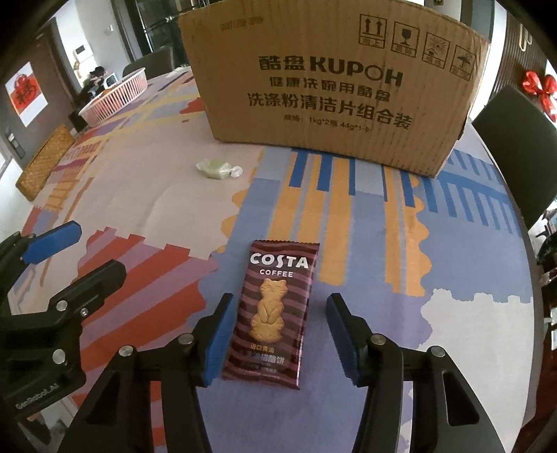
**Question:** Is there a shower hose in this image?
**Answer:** Nope

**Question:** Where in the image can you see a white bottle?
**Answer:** White bottle not visible

